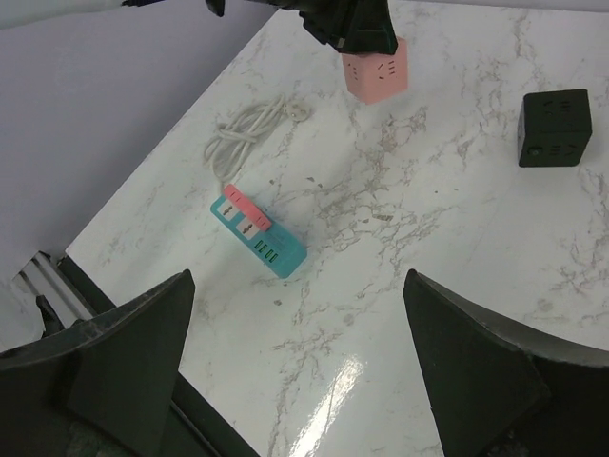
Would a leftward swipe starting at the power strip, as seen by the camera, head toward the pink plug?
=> no
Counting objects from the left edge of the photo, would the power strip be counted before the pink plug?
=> yes
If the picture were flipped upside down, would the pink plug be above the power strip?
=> no
